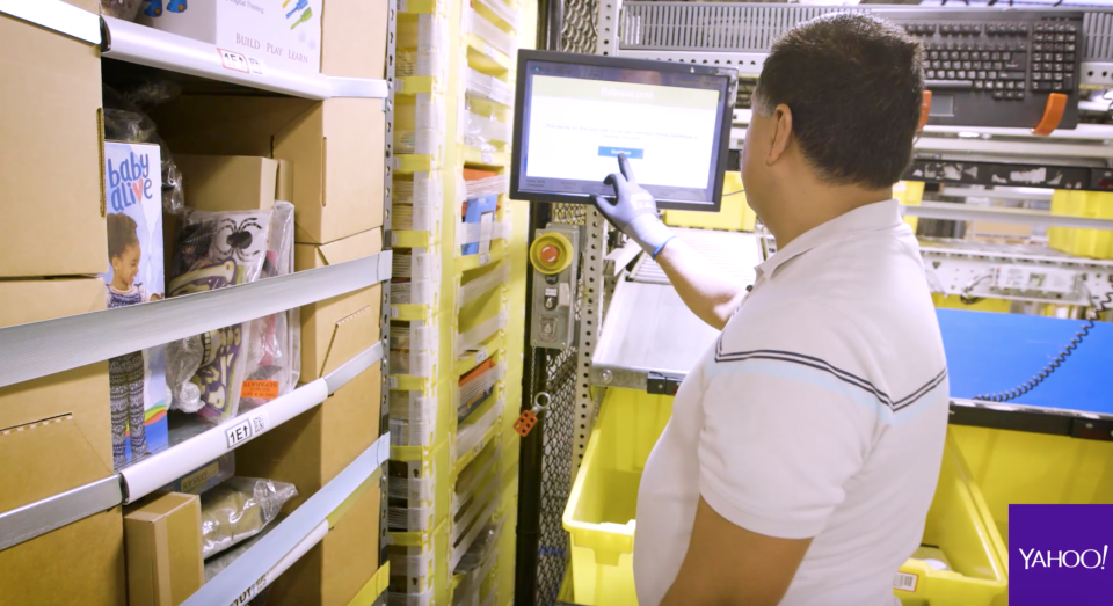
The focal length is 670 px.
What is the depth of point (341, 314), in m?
1.38
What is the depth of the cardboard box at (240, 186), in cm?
119.6
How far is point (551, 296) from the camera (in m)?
1.90
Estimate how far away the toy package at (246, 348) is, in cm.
114.1
